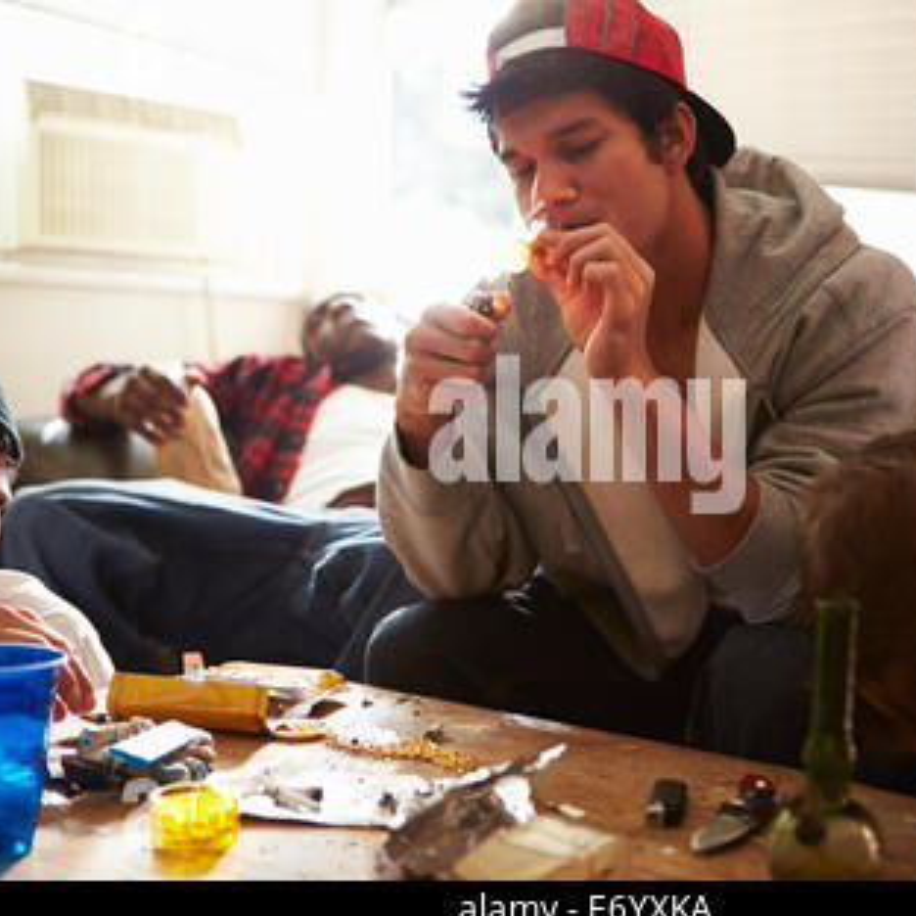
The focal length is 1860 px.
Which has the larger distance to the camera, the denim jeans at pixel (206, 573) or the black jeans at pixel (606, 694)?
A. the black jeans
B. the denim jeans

B

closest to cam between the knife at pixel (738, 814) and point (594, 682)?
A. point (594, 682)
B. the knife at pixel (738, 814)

B

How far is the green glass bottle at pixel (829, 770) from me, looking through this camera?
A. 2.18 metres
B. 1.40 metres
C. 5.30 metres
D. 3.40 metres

B

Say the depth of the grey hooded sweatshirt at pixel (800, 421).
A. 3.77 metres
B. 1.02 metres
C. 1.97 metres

C

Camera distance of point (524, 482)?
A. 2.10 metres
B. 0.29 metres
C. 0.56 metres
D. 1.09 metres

A

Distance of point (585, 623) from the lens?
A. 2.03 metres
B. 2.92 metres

A

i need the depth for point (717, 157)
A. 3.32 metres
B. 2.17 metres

B

